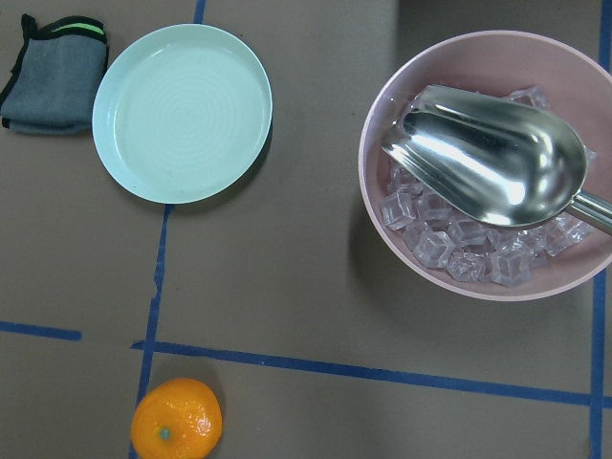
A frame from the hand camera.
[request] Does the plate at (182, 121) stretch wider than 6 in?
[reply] Yep
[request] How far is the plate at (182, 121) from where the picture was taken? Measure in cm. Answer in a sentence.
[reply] In camera coordinates, the plate at (182, 121) has a depth of 45.5 cm.
